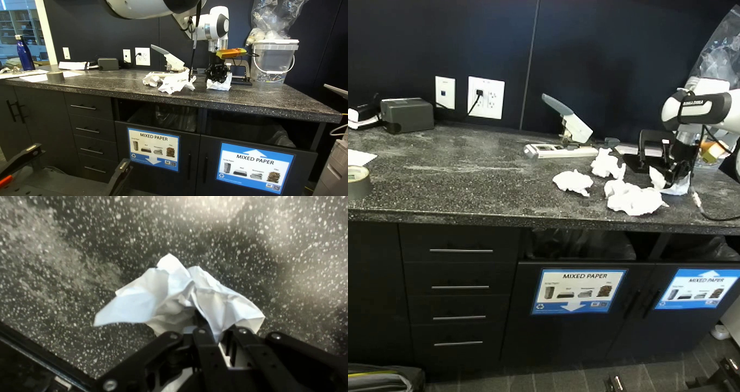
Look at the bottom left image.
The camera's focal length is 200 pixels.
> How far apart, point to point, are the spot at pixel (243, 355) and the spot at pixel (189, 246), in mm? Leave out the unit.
96
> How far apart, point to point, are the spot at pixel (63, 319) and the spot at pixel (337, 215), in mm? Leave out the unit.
249
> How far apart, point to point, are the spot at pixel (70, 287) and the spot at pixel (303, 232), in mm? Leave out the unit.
202
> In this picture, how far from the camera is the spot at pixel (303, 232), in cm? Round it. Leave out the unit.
16
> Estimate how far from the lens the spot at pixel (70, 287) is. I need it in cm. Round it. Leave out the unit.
18
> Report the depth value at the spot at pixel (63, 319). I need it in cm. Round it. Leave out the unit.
19
